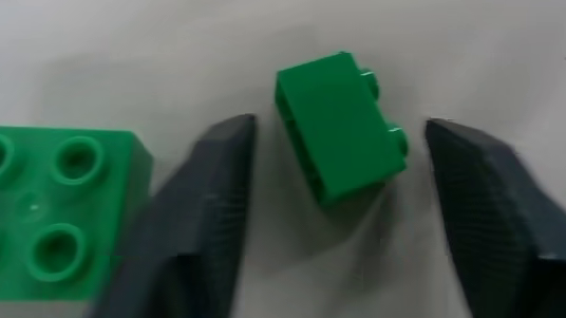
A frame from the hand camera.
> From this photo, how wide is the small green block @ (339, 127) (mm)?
Around 22 mm, I'd say.
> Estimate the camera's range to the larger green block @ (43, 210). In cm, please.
The larger green block @ (43, 210) sits about 7.7 cm away.
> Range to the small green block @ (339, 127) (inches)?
I'd say 3.6 in.
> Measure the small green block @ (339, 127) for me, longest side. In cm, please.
3.2 cm end to end.
